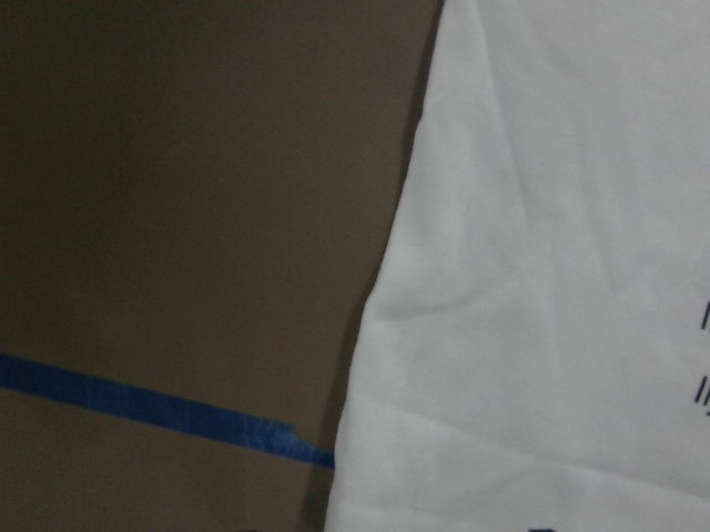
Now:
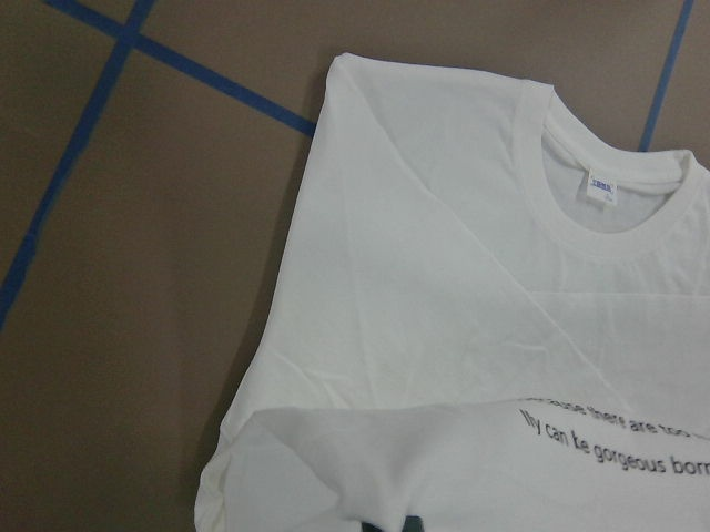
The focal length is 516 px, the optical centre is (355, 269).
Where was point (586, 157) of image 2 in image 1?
out of view
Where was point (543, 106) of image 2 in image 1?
out of view
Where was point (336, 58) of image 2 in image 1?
out of view
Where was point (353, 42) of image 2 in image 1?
out of view
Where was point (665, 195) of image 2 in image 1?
out of view
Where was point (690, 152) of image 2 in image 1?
out of view
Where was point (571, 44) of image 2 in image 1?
out of view
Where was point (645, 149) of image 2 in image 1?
out of view
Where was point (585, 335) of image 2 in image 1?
out of view
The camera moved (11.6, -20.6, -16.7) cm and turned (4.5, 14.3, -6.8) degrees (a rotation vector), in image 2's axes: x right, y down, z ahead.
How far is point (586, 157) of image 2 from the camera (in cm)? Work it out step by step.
Match in image 1: out of view, so can't triangulate
Depth by eye ≈ 42.8 cm
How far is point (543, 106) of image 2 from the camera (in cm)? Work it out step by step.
Match in image 1: out of view, so can't triangulate
Depth by eye ≈ 41.6 cm
